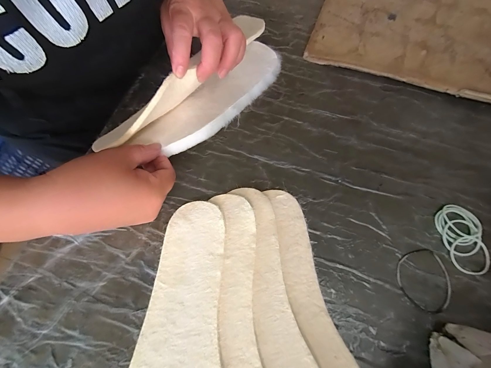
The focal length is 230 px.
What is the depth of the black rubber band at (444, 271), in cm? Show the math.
Opposite edges: (425, 248), (426, 312)
True size ≈ 6.8 cm
Size in pixels = √((426 - 425)² + (312 - 248)²) = 64 px
Distance from the camera = focal length × true size / size in pixels = 230 × 6.8 / 64 = 24.4 cm
